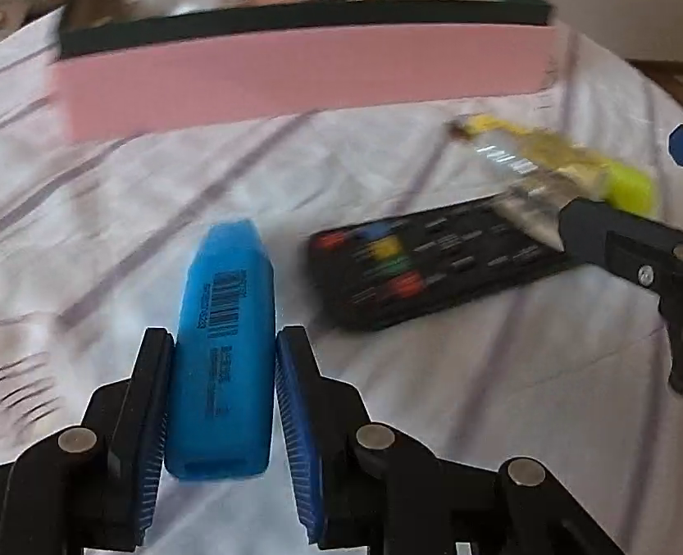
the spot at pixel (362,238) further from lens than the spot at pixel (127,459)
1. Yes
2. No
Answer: 1.
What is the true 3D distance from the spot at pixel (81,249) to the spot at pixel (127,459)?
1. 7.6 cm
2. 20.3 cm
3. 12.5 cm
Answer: 3.
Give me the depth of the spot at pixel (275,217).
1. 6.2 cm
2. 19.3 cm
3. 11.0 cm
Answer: 2.
